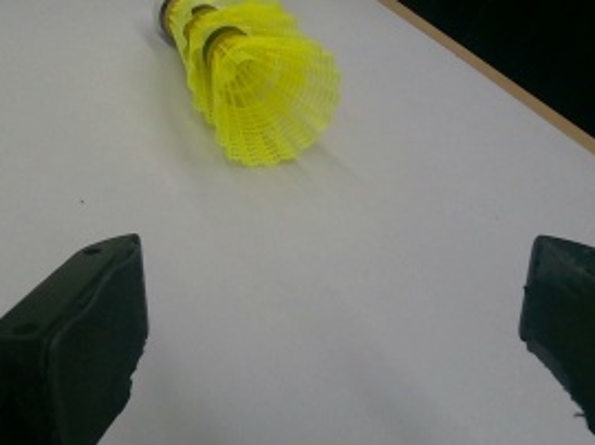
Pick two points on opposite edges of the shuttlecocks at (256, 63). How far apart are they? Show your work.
Physical span ≈ 6.1 cm
Endpoints: (193, 105), (302, 34)
Apparent span = √((302 − 193)² + (105 − 34)²) = 130 px
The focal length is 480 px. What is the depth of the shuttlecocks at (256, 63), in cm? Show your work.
Distance = focal length × physical span / apparent span = 480 × 6.1 / 130 = 22.5 cm
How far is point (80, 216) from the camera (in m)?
0.180
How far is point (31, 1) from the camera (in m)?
0.272
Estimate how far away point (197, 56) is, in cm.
22.2
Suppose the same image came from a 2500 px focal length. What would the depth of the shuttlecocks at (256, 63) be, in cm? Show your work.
Distance = focal length × physical span / apparent span = 2500 × 6.1 / 130 = 117.3 cm
